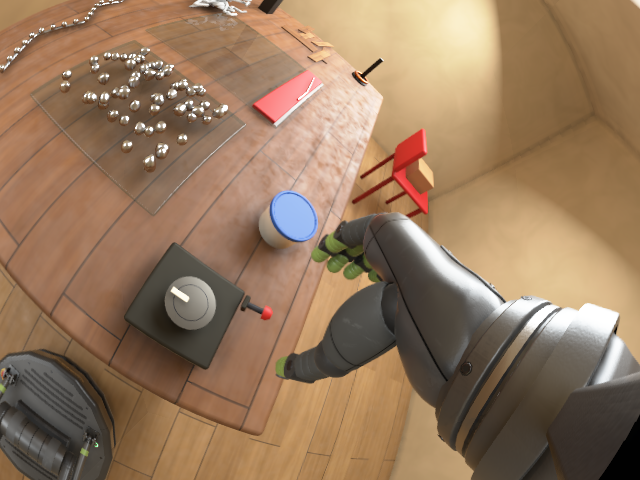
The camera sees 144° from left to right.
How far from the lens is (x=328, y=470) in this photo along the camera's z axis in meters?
1.052

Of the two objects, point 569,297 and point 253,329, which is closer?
point 253,329

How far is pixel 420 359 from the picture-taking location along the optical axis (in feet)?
0.227

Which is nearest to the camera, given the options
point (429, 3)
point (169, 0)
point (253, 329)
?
point (253, 329)

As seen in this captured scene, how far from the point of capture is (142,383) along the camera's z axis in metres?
0.275

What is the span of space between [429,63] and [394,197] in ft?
4.644

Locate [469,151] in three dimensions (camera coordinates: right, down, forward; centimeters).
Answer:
(169.5, -100.3, 242.5)

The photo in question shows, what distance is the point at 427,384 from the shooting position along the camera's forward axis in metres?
0.067

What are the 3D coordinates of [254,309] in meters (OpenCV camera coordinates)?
(-0.100, 0.106, 0.369)

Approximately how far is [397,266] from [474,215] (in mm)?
2767

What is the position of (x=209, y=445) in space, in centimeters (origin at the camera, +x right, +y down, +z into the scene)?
(-48.8, 90.8, 79.1)

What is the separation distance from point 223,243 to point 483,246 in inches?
91.55

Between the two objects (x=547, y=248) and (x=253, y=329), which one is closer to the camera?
(x=253, y=329)

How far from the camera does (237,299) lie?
1.214 ft

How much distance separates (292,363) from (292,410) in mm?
1266

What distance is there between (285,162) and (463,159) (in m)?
2.685

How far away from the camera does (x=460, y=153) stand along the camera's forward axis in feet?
8.163

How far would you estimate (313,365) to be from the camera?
121mm

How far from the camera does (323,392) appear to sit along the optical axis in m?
1.257

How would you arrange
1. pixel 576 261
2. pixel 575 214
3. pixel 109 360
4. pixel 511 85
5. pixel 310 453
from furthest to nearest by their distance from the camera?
pixel 511 85 > pixel 575 214 > pixel 576 261 > pixel 310 453 > pixel 109 360

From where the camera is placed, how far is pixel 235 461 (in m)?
0.818

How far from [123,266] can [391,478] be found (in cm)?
212.8
